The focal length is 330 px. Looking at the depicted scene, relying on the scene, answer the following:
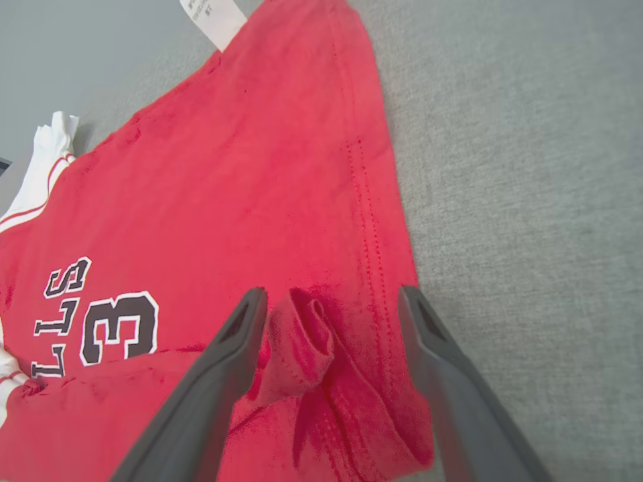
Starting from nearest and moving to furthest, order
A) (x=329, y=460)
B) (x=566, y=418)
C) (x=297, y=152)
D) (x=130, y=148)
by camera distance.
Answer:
(x=566, y=418) < (x=329, y=460) < (x=297, y=152) < (x=130, y=148)

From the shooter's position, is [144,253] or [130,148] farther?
[130,148]

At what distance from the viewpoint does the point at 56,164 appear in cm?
27.9

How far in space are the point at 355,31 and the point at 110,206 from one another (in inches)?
7.53

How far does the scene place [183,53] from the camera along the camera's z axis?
26.7cm

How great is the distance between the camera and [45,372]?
0.742ft

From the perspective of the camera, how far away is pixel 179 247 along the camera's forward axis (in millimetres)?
181

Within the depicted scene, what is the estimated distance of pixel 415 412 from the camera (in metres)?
0.100

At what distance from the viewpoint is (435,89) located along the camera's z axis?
13.3cm

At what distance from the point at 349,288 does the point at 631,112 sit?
0.104m

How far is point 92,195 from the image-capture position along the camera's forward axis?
0.827 ft

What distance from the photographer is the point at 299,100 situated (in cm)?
16.0

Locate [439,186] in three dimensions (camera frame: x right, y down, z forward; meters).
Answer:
(0.042, -0.020, 0.120)

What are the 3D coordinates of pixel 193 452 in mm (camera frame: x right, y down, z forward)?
(-24, 39, 58)

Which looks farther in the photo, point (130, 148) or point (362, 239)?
point (130, 148)

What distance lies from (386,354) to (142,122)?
22.2cm

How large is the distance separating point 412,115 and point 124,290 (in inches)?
7.24

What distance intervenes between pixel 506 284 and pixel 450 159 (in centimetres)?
4.8

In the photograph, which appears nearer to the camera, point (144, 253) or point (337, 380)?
point (337, 380)

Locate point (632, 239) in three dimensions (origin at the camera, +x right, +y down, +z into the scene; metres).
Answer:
(0.087, 0.000, 0.088)

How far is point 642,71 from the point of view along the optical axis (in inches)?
3.89

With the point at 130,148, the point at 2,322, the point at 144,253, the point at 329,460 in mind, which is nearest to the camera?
the point at 329,460

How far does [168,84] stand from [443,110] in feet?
0.713
